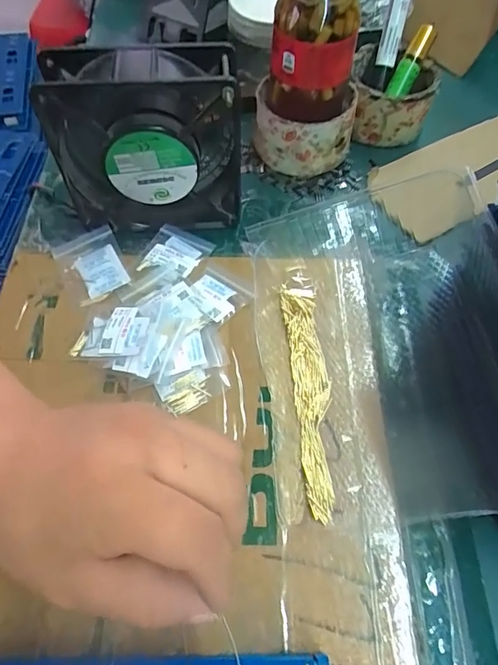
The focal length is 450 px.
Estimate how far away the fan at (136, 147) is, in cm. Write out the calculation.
Opposite edges: (31, 106), (240, 106)
True span: about 14.3 cm
Span in pixels = 240 - 31 = 209 px
Distance = focal length * true span / span in pixels = 450 * 14.3 / 209 = 30.8 cm
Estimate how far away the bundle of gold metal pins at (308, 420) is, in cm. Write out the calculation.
Opposite edges: (298, 289), (329, 523)
True span: about 14.7 cm
Span in pixels = sqrt((329 - 298)^2 + (523 - 289)^2) = 236 px
Distance = focal length * true span / span in pixels = 450 * 14.7 / 236 = 28.0 cm
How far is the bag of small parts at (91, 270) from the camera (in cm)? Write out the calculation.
Opposite edges: (78, 236), (107, 297)
True span: about 4.9 cm
Span in pixels = sqrt((107 - 78)^2 + (297 - 236)^2) = 68 px
Distance = focal length * true span / span in pixels = 450 * 4.9 / 68 = 32.4 cm
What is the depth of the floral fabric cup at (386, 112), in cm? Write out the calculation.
Opposite edges: (376, 45), (376, 147)
True span: about 9.0 cm
Span in pixels = 147 - 45 = 102 px
Distance = focal length * true span / span in pixels = 450 * 9.0 / 102 = 39.7 cm
